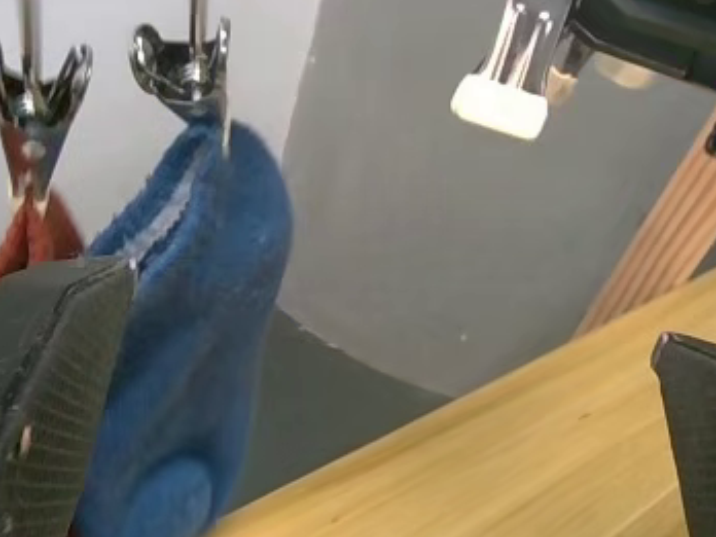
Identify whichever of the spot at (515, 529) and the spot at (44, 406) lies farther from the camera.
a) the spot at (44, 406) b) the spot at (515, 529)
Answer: b
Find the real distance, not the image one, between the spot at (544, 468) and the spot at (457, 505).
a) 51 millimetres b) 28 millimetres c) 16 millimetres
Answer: a
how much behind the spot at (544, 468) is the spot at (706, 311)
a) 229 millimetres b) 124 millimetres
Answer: b
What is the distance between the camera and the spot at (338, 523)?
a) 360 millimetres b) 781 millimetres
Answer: a
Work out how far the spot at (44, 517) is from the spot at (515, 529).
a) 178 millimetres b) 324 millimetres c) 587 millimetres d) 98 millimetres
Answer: b
